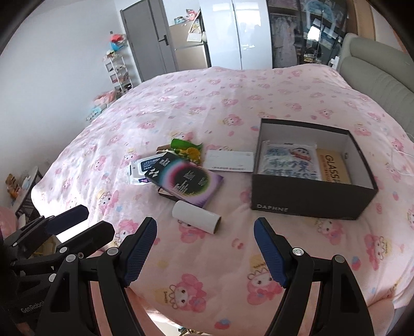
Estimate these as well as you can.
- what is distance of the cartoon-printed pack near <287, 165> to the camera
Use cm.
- 37 cm
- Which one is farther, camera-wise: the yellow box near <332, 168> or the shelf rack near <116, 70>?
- The shelf rack
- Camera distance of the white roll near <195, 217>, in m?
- 0.32 m
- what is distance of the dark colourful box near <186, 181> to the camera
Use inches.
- 15 in
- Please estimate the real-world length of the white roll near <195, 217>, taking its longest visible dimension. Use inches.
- 4 in
